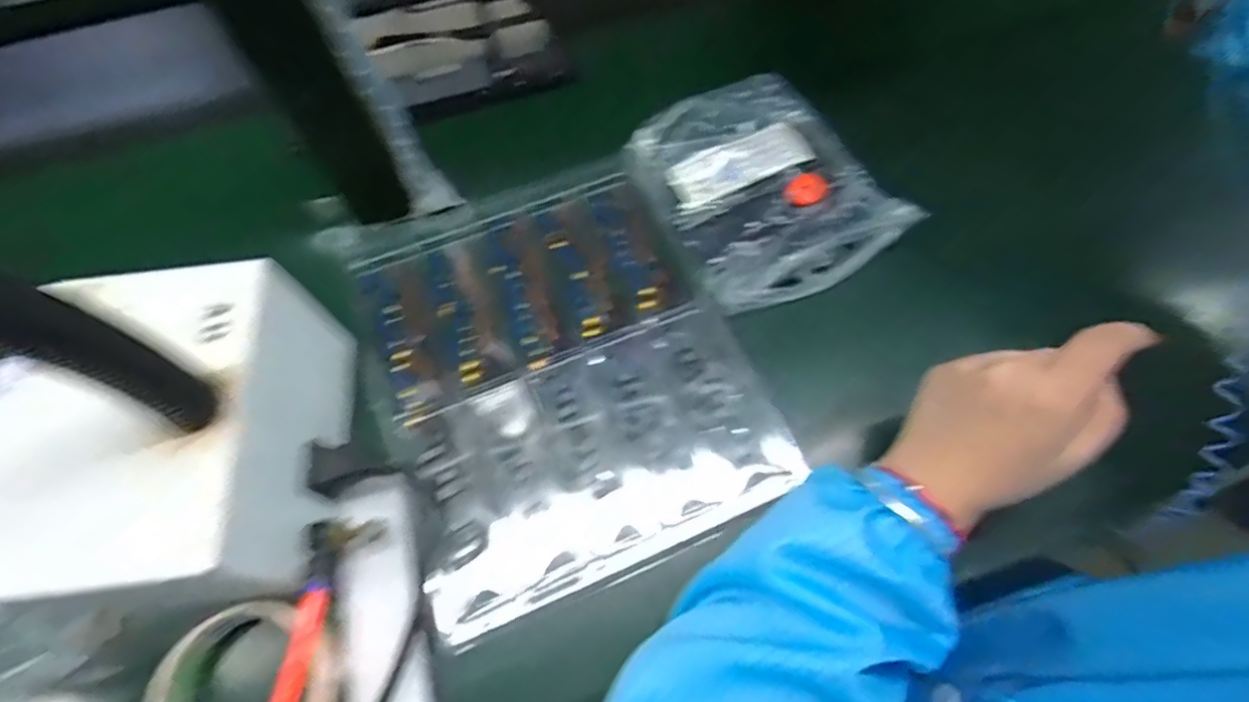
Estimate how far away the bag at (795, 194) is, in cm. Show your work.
Edges: (706, 91), (836, 284)
Physical size ≈ 16.4 cm
Size in pixels = √((836 - 706)² + (284 - 91)²) = 233 px
Focal length ≈ 600 px
Depth = focal length · physical size / size in pixels = 600 · 16.4 / 233 = 42.2 cm
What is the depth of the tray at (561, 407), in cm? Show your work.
Edges: (511, 190), (629, 574)
Physical size ≈ 26.5 cm
Size in pixels = √((629 - 511)² + (574 - 190)²) = 402 px
Depth = focal length · physical size / size in pixels = 600 · 26.5 / 402 = 39.6 cm
